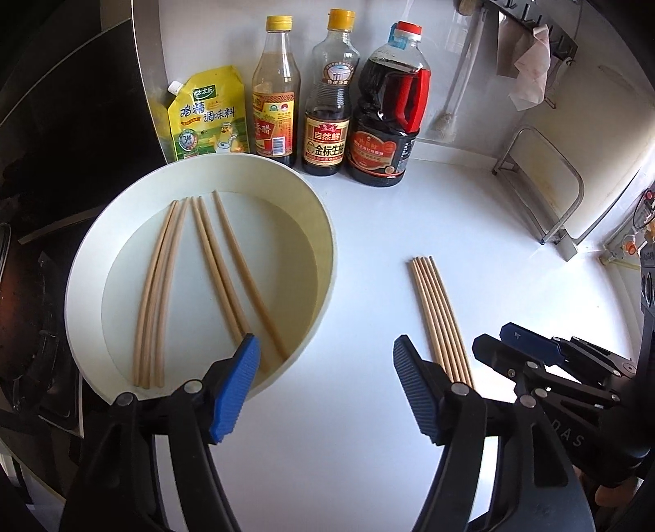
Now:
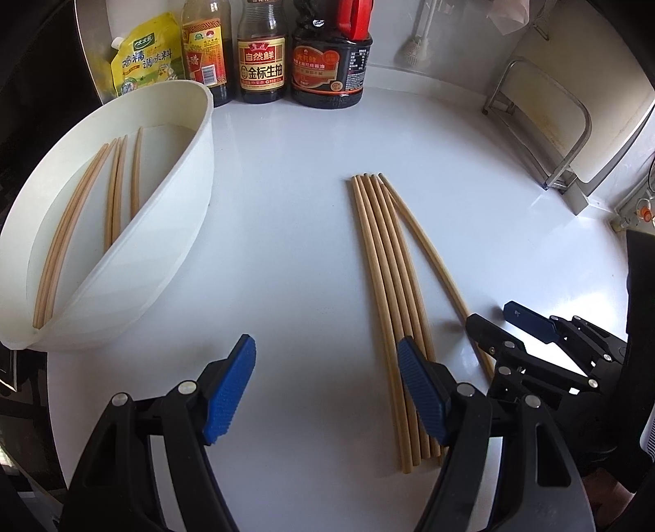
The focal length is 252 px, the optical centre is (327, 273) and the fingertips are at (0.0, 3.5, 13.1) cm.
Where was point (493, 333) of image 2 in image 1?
[510, 353]
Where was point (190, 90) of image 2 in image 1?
[275, 168]
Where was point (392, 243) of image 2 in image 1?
[443, 309]
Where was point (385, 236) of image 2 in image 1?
[438, 305]
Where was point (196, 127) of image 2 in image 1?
[282, 203]
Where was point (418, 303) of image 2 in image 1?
[463, 352]
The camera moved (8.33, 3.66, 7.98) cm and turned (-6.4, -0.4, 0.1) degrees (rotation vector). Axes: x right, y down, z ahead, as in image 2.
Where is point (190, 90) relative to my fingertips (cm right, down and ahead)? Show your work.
Match in image 1: (275, 168)
Lens distortion: too large to triangulate
Depth ~ 16.4 cm
Right of the camera ~ -13.0 cm
Down from the camera ~ -17.4 cm
Offset = (right, down, depth) - fingertips = (-13.0, -17.4, 16.4) - (0.0, 3.5, 13.1) = (-13.0, -20.9, 3.3) cm
Would closing now pinch that exact spot? no
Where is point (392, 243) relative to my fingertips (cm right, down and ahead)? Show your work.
Match in image 1: (443, 309)
Lens distortion: too large to triangulate
Depth ~ 19.1 cm
Right of the camera ~ 5.1 cm
Down from the camera ~ -2.4 cm
Offset = (right, down, depth) - fingertips = (5.1, -2.4, 19.1) - (0.0, 3.5, 13.1) = (5.1, -5.9, 6.0) cm
Would closing now pinch that exact spot? no
